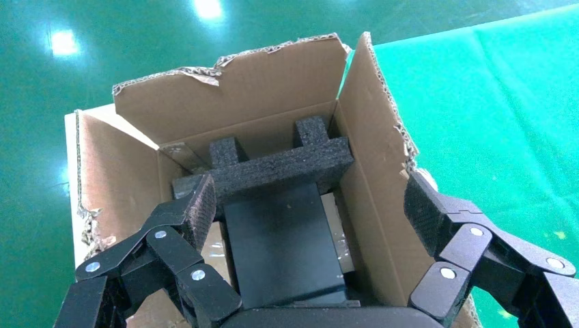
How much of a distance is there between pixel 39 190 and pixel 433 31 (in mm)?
708

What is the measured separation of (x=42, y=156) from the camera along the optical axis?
0.47 metres

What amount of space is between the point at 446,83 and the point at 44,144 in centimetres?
66.4

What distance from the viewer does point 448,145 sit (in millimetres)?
472

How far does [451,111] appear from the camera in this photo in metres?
0.48

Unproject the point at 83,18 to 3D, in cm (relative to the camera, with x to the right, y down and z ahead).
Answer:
(-36.8, -26.6, 52.4)

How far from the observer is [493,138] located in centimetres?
47.6

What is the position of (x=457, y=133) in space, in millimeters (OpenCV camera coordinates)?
(270, -55, 476)

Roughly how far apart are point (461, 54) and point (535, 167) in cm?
21.9

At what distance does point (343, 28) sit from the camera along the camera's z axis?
521mm

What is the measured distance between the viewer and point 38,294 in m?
0.44

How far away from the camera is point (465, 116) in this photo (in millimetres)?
482

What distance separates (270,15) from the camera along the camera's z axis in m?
0.53

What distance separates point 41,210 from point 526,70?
820 mm
